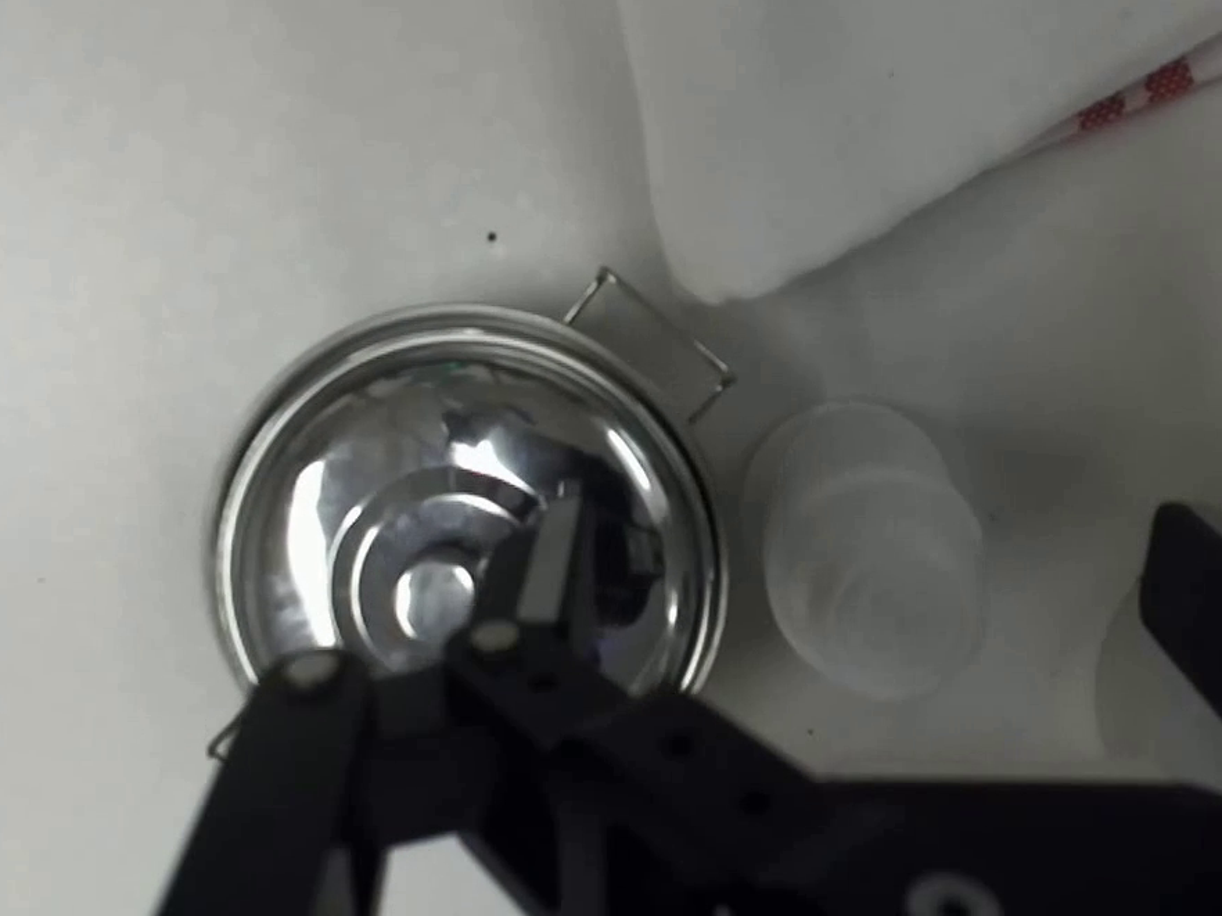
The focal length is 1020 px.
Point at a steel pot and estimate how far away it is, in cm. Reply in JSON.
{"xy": [453, 408], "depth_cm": 18.9}
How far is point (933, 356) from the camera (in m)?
0.219
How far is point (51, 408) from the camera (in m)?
0.228
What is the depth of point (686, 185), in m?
0.178
